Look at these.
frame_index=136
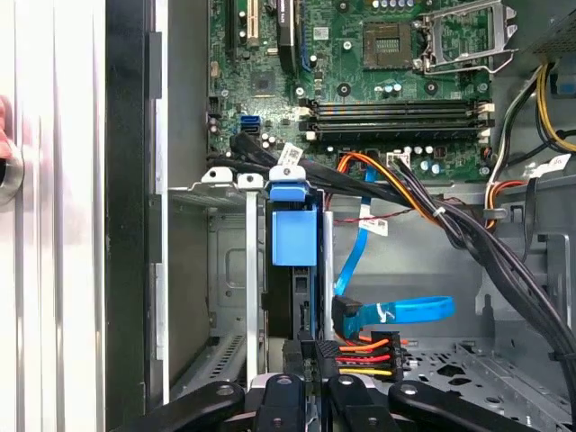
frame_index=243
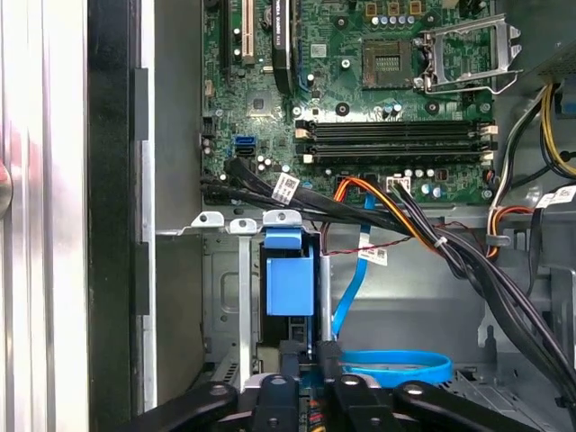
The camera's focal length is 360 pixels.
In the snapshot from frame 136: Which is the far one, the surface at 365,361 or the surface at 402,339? The surface at 402,339.
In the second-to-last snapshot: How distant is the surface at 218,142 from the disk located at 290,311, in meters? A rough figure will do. 0.19 m.
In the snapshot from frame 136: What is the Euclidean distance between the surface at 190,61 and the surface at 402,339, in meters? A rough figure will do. 0.30 m.
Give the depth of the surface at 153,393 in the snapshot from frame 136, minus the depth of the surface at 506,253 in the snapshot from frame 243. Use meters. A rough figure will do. -0.10 m.
